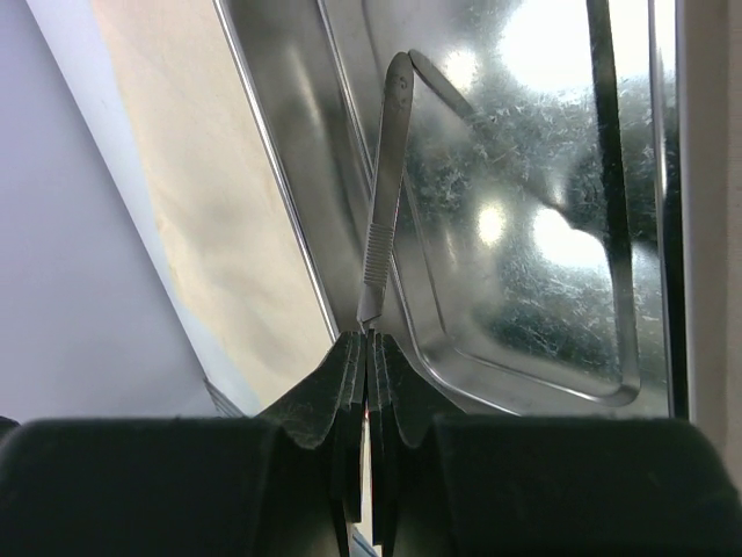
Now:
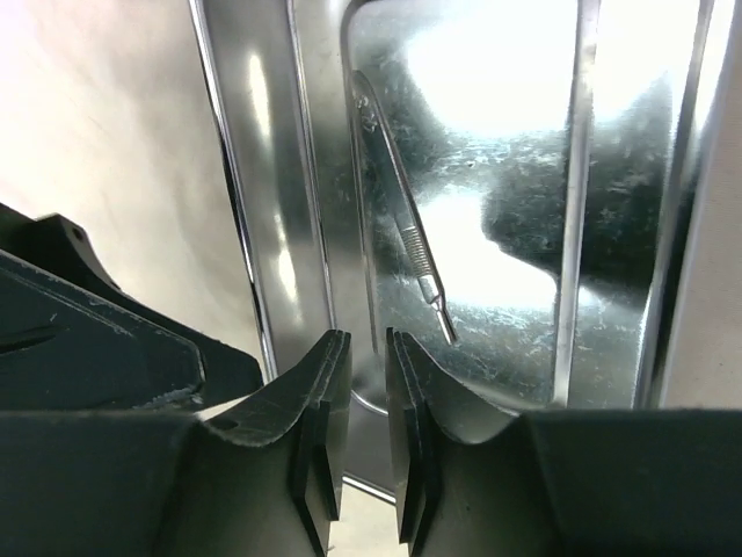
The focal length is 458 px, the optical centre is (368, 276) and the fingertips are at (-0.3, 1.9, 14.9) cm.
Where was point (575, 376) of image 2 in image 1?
[644, 352]
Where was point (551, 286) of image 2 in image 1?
[599, 249]
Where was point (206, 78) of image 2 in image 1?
[245, 87]
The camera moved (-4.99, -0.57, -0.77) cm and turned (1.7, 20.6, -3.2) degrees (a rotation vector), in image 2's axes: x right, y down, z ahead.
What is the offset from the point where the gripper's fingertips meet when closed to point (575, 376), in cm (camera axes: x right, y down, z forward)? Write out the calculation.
Match in image 1: (644, 352)
Lens distortion: small
Corrected for the turn = (644, 352) rotated by (-1.7, -20.6, 3.2) degrees = (449, 365)
Disparity in x = 449 − 575 = -126 px
Pixels from centre = 449 − 368 = 81 px
Depth = (focal length × move right − pixels from centre × move ahead) ÷ disparity = (458 × (-4.99) − 81 × (-0.77)) ÷ (-126) = (-2285.42 − (-62.37)) ÷ (-126) = -2223.05 ÷ (-126) = 17.6 cm
Right of the camera = (x − centre x) × depth ÷ focal length = (575 − 368) × 17.6 ÷ 458 = 8.0 cm
Down from the camera = (y − centre y) × depth ÷ focal length = (376 − 276) × 17.6 ÷ 458 = 3.8 cm
From the fingertips = (right, down, depth) − fingertips = (8.0, 3.8, 17.6) − (-0.3, 1.9, 14.9) = (8.3, 1.9, 2.7) cm
Between the fingers? no
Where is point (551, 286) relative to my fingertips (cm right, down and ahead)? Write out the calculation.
Match in image 1: (599, 249)
Lens distortion: small
Corrected for the turn = (599, 249) rotated by (-1.7, -20.6, 3.2) degrees = (418, 272)
Disparity in x = 418 − 551 = -133 px
Pixels from centre = 418 − 368 = 50 px
Depth = (focal length × move right − pixels from centre × move ahead) ÷ disparity = (458 × (-4.99) − 50 × (-0.77)) ÷ (-133) = (-2285.42 − (-38.5)) ÷ (-133) = -2246.92 ÷ (-133) = 16.9 cm
Right of the camera = (x − centre x) × depth ÷ focal length = (551 − 368) × 16.9 ÷ 458 = 6.8 cm
Down from the camera = (y − centre y) × depth ÷ focal length = (286 − 276) × 16.9 ÷ 458 = 0.4 cm
From the fingertips = (right, down, depth) − fingertips = (6.8, 0.4, 16.9) − (-0.3, 1.9, 14.9) = (7.1, -1.5, 2.0) cm
Between the fingers? no
